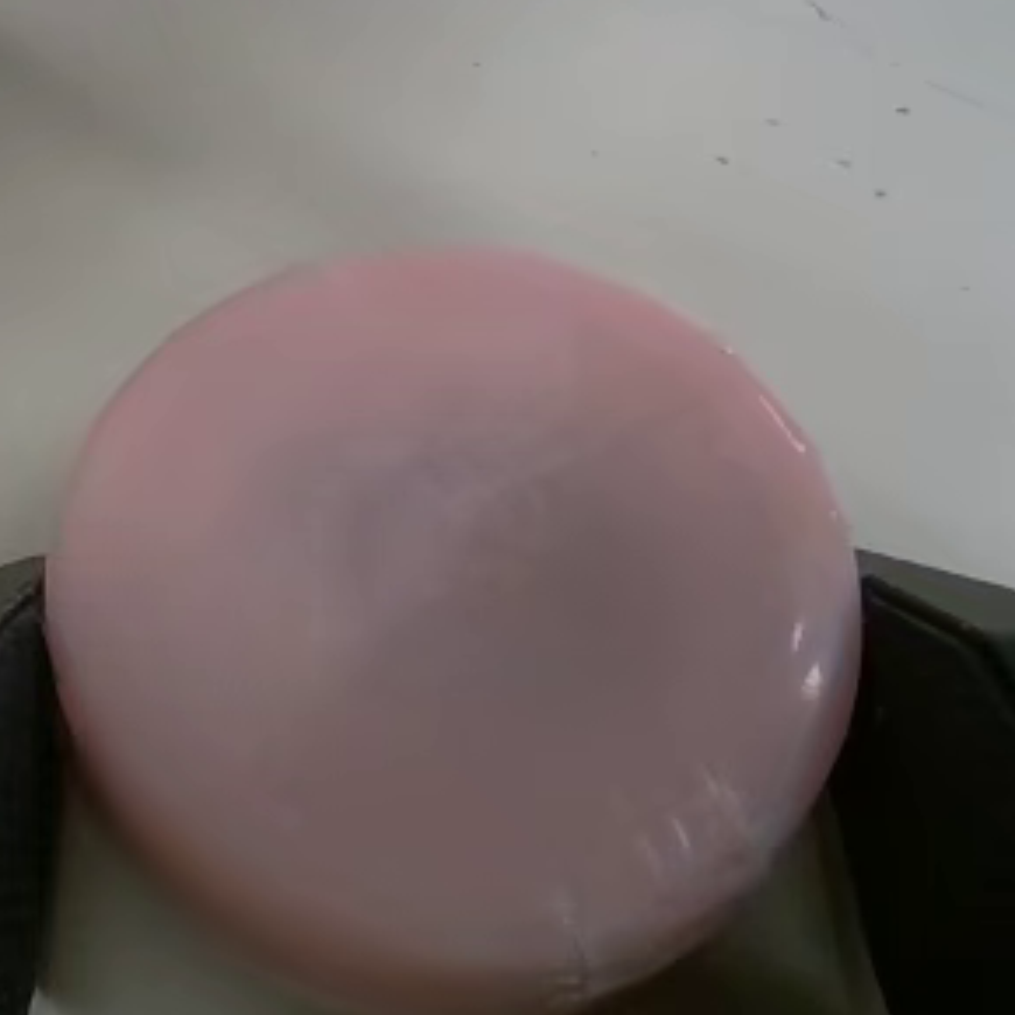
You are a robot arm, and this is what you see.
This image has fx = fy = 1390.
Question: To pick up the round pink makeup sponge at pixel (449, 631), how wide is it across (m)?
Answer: 0.049 metres wide.

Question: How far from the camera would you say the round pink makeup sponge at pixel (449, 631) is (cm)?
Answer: I'd estimate 8.2 centimetres.

